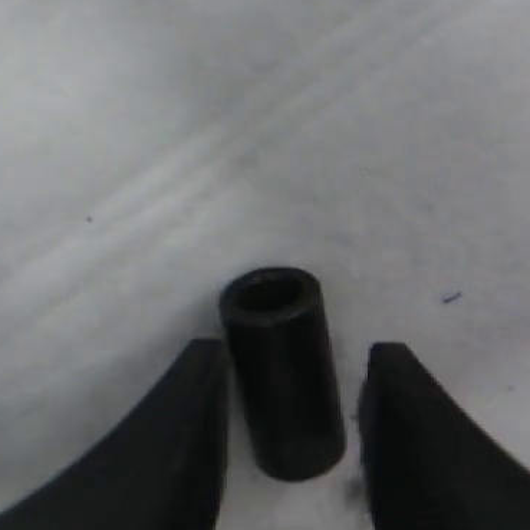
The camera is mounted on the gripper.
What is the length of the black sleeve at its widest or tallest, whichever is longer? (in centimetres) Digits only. 3.8
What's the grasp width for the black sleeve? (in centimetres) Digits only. 1.7
